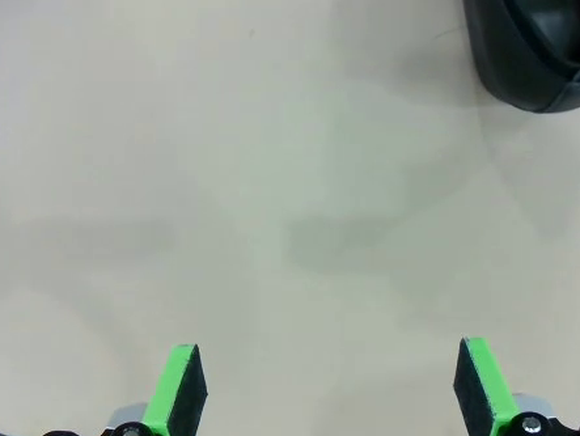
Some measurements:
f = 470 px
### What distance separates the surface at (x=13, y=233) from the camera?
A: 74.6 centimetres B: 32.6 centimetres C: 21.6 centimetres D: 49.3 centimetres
B

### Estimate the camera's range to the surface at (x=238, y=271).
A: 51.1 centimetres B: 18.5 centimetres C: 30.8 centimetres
C

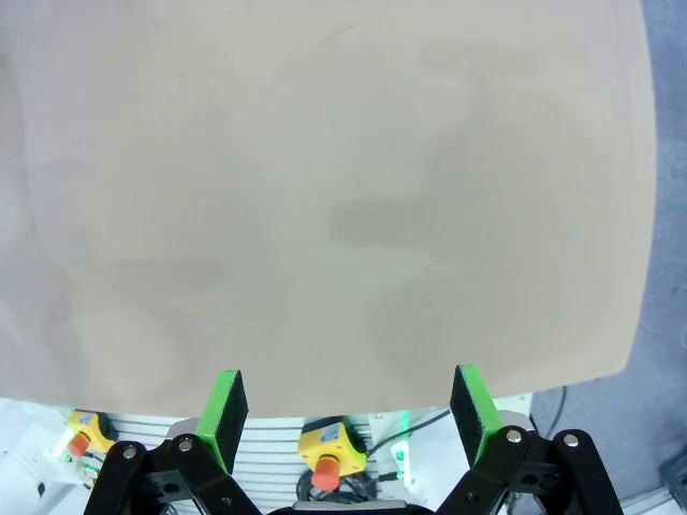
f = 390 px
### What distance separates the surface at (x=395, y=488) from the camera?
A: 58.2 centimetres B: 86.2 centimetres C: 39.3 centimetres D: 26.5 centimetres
A

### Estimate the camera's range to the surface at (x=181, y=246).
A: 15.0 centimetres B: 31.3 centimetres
B

